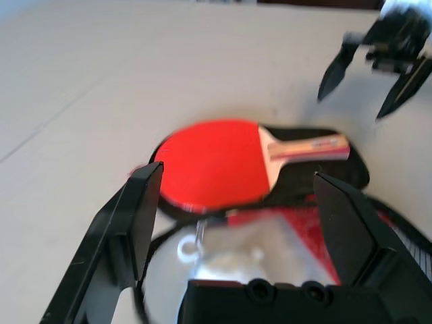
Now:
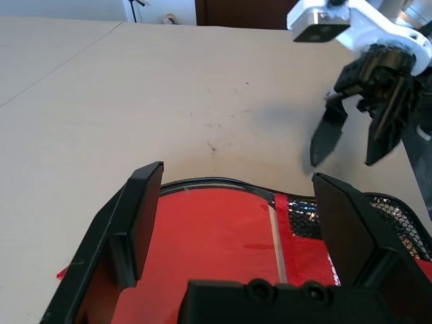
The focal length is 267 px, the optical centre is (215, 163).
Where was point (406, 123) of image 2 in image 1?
moved
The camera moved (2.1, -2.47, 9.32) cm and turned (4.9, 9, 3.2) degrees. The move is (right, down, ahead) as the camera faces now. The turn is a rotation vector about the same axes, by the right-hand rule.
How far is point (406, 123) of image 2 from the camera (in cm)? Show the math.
Match in image 1: it moved, so can't triangulate
Estimated depth ≈ 20.9 cm
